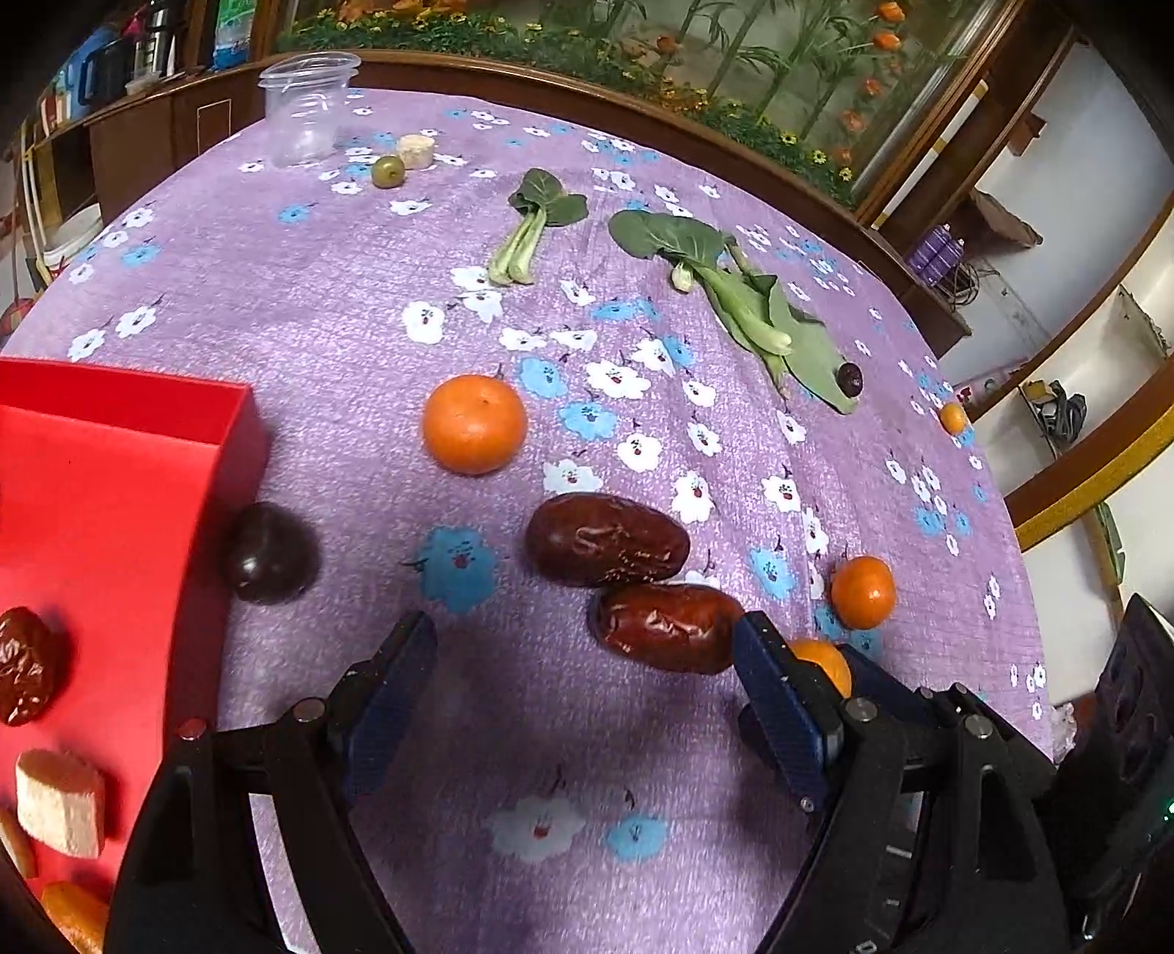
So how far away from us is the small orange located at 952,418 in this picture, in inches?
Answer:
The small orange located at 952,418 sits about 13.6 in away.
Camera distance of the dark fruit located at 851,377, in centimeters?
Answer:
It's roughly 27.4 cm from the lens.
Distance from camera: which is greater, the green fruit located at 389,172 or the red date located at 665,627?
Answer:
Farther: the green fruit
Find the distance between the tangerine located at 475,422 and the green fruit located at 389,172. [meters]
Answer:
Somewhere around 0.219 m.
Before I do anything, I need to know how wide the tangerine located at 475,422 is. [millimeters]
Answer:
I'd estimate 34 mm.
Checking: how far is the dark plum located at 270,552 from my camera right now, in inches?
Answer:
It's roughly 3.8 in from the lens.
